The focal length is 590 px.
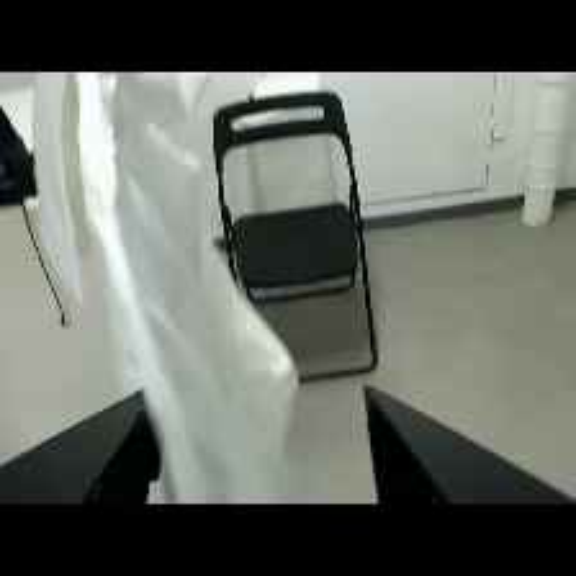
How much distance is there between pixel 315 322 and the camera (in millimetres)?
2430

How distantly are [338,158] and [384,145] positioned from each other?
0.25 metres

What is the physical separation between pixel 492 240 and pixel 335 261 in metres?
1.31

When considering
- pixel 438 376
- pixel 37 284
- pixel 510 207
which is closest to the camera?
pixel 37 284

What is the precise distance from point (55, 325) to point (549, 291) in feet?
6.33

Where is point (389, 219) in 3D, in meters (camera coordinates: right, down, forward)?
(0.679, -0.489, 2.875)

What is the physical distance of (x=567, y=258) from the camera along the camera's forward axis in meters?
2.57

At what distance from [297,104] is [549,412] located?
1320 mm

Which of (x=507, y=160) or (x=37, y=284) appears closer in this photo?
(x=37, y=284)

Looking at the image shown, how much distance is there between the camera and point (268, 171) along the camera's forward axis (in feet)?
8.41

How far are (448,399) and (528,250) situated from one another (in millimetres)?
1057

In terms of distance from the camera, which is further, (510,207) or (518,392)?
(510,207)

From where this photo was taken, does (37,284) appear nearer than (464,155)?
Yes

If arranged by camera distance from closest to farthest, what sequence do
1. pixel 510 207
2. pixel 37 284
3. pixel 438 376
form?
pixel 37 284 → pixel 438 376 → pixel 510 207

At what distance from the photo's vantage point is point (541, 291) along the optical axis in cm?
240.5

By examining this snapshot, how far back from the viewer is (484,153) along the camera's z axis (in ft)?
8.88

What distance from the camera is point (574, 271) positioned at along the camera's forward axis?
248.9 cm

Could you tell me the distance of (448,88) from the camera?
2.54 metres

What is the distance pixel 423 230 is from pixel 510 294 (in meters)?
0.66

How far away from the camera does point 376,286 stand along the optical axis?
2607mm

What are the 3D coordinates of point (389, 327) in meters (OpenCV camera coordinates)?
(0.558, 0.032, 2.362)

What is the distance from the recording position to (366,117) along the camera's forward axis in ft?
8.45

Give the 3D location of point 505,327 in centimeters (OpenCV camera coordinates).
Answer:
(97.5, 3.0, 225.7)
